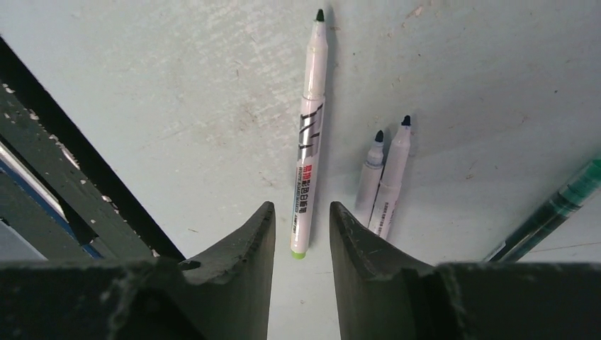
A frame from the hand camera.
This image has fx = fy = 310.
### Fingers closer to the dark green pen at pixel x=553, y=208 or the black frame rail at pixel x=64, y=192?
The dark green pen

